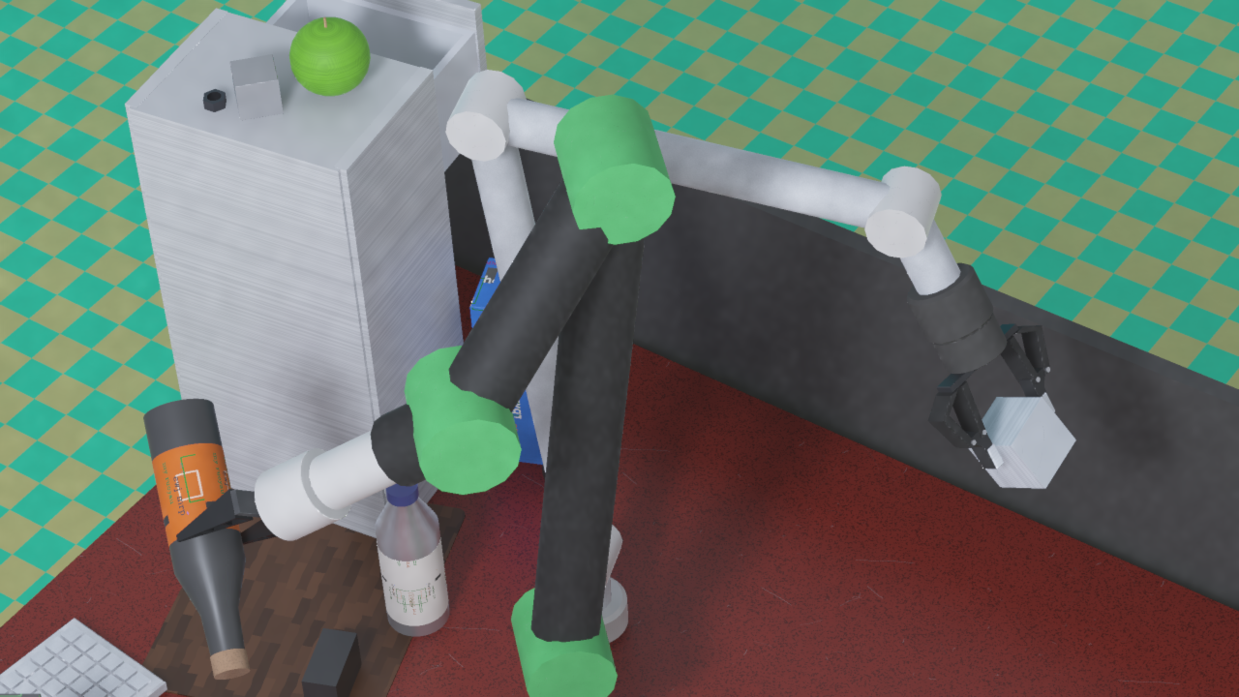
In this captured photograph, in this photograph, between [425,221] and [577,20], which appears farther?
[577,20]

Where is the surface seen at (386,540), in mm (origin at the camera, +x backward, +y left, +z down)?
(-3141, 217, 179)

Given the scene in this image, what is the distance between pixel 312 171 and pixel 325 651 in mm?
464

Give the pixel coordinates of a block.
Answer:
(333, 665)

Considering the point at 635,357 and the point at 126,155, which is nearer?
the point at 635,357

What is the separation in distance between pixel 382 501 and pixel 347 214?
0.366m

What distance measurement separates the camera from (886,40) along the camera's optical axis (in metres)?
5.124

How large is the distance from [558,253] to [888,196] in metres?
0.339

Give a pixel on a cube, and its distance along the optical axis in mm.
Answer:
(1026,441), 2864 mm

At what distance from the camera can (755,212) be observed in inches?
129.51

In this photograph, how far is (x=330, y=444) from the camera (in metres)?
3.254

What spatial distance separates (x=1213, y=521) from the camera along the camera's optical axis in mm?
3162

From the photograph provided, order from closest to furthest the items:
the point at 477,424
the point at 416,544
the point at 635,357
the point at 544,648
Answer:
the point at 477,424
the point at 544,648
the point at 416,544
the point at 635,357

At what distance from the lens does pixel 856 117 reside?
4.992 m

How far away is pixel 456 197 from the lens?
3566 mm

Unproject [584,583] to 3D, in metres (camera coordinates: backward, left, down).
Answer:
(-2.877, 0.030, 0.200)

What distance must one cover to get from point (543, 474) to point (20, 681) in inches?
21.58

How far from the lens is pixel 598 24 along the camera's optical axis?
17.023 feet

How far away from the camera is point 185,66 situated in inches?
122.48
